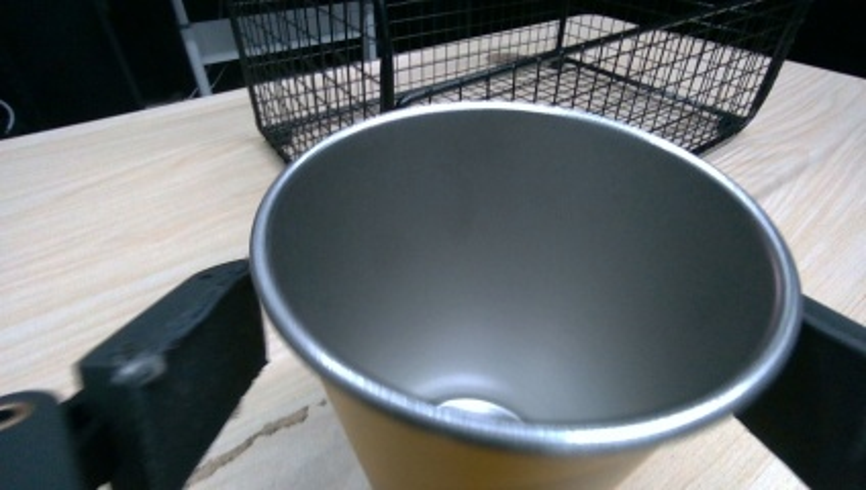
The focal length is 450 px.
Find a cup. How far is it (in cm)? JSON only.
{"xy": [511, 254], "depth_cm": 12.8}
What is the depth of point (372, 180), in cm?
10.7
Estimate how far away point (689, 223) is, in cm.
9.4
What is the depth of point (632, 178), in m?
0.103
